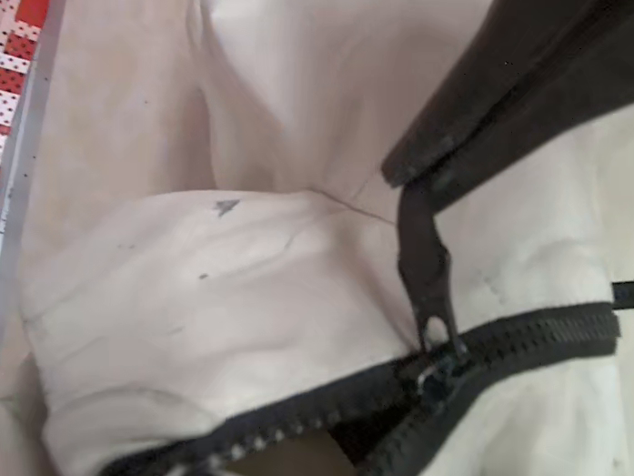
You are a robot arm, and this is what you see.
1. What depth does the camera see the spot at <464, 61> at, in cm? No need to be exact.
10 centimeters
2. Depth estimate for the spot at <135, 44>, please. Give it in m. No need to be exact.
0.49 meters
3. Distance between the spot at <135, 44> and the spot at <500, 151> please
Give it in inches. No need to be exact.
17 inches
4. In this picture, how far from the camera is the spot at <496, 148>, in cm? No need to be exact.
10 centimeters
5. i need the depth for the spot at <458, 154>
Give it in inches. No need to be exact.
4 inches
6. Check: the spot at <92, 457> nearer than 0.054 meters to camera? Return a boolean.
false
